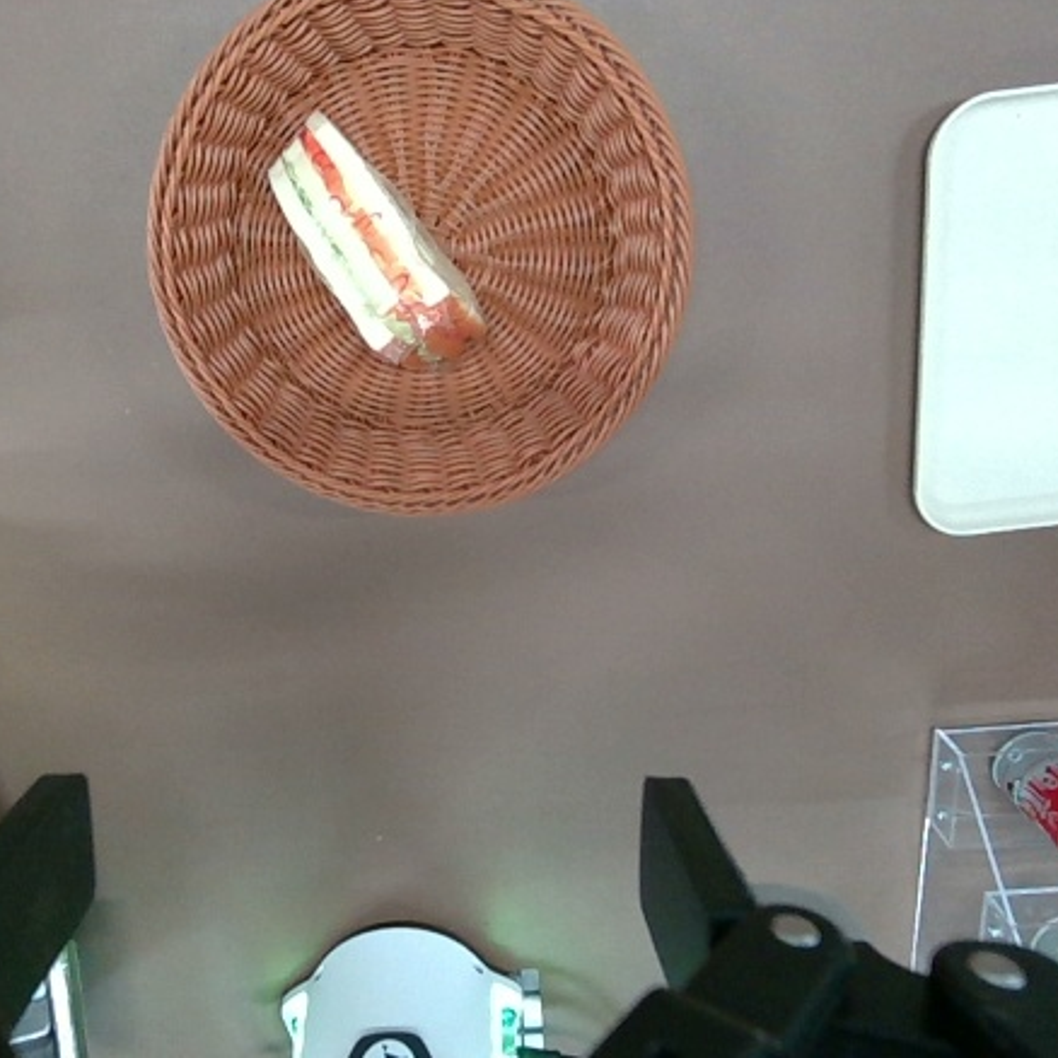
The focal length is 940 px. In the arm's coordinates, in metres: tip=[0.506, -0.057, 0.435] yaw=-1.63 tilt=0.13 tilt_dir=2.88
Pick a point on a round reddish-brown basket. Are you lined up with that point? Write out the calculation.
Round reddish-brown basket: pixel (472, 80)
Going straight down, the gripper lands at: (436, 376)
Offset right in the picture ≈ 0.022 m
Offset up in the picture ≈ 0.165 m
Picture right, in the arm's axes = (cos(yaw), sin(yaw)) = (cos(-1.63), sin(-1.63)) = (-0.059, -0.998)
Picture up, in the arm's axes = (-sin(yaw), cos(yaw)) = (0.998, -0.059)
Move = offset right × picture right + offset up × picture up = 0.022 × (-0.059, -0.998) + 0.165 × (0.998, -0.059) = (0.163, -0.032) m
Goal = tip + move = (0.506, -0.057) + (0.163, -0.032) = (0.669, -0.089) m
Length of the move = √(0.163² + (-0.032)²) = 0.166 m
Lined up (within 0.02 m)? 0.166 ≥ 0.02, so no
